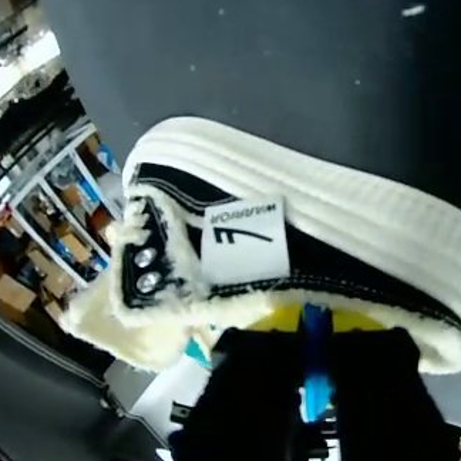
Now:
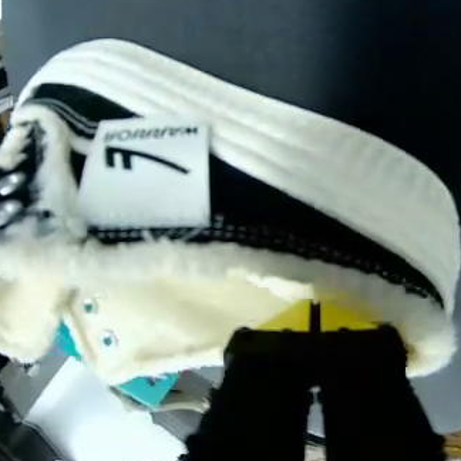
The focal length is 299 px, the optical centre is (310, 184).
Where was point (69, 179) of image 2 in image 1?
[191, 253]
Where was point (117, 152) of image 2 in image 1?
[222, 231]
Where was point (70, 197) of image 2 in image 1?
[195, 266]
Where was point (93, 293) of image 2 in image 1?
[214, 312]
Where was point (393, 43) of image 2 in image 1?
[422, 129]
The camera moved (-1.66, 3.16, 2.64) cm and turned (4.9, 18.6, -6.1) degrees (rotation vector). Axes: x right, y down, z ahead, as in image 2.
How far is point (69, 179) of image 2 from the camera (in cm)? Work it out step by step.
Same point in image 1: (191, 253)
Lens distortion: too large to triangulate
Depth by eye ≈ 6.2 cm
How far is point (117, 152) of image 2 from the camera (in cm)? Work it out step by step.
Same point in image 1: (222, 231)
Lens distortion: too large to triangulate
Depth by eye ≈ 6.7 cm
